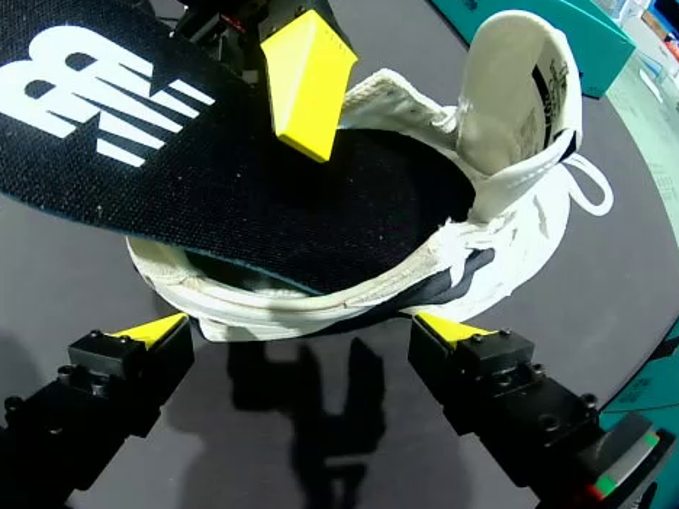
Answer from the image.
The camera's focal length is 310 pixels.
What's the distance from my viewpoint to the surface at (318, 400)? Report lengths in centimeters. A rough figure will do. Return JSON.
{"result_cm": 18}
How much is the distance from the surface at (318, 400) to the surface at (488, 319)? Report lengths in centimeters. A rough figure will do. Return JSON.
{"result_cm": 13}
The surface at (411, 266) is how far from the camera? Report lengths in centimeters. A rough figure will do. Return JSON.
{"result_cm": 10}
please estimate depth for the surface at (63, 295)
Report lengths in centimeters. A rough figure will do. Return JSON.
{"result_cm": 17}
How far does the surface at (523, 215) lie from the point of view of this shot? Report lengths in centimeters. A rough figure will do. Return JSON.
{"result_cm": 16}
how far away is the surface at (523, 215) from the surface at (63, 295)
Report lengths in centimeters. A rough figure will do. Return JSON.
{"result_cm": 33}
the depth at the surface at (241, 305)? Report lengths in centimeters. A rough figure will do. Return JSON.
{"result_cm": 11}
